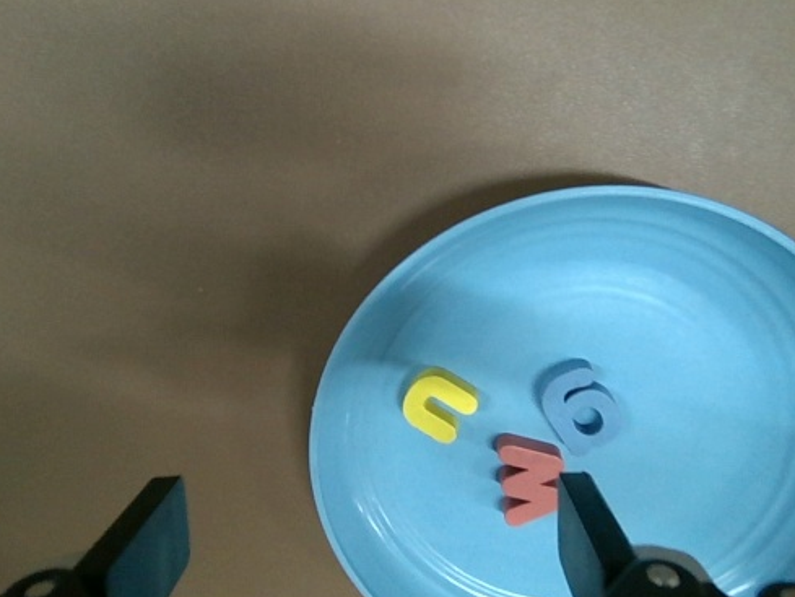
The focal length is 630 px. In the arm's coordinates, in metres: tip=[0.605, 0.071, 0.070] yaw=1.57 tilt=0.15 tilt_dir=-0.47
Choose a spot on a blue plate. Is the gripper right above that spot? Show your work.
Blue plate: at (748, 461)
Spot straight below the gripper: (395, 372)
Offset right in the picture ≈ 0.132 m
Offset up in the picture ≈ -0.037 m
Picture right, in the arm's axes = (cos(yaw), sin(yaw)) = (cos(1.57), sin(1.57)) = (0.001, 1.000)
Picture up, in the arm's axes = (-sin(yaw), cos(yaw)) = (-1.000, 0.001)
Move = offset right × picture right + offset up × picture up = 0.132 × (0.001, 1.000) + (-0.037) × (-1.000, 0.001) = (0.037, 0.132) m
Goal = tip + move = (0.605, 0.071) + (0.037, 0.132) = (0.642, 0.203) m
Distance to move = √(0.037² + 0.132²) = 0.137 m
Lined up (within 0.02 m)? 0.137 ≥ 0.02, so no
